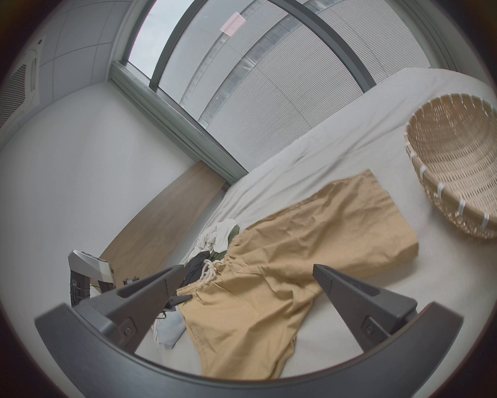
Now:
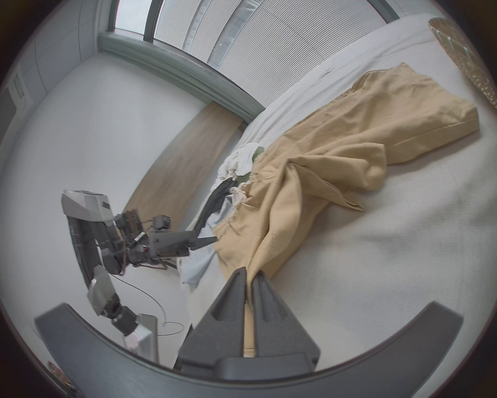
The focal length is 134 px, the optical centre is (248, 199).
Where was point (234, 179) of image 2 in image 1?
[210, 253]
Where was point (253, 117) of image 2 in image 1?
[235, 180]
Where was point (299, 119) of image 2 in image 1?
[271, 209]
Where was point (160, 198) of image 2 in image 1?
[138, 251]
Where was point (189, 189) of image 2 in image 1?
[168, 246]
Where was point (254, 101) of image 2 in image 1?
[237, 165]
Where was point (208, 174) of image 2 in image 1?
[188, 234]
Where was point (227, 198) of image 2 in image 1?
[204, 274]
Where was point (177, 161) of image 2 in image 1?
[160, 217]
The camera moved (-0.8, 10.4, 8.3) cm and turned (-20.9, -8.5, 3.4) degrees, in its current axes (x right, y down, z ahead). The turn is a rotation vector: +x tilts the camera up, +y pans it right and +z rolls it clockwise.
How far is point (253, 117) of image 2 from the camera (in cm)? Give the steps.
In image 1: (235, 180)
Lens distortion: too large to triangulate
Estimated depth ≈ 122.0 cm
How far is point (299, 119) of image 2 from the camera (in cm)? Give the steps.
In image 1: (271, 209)
Lens distortion: too large to triangulate
Estimated depth ≈ 36.0 cm
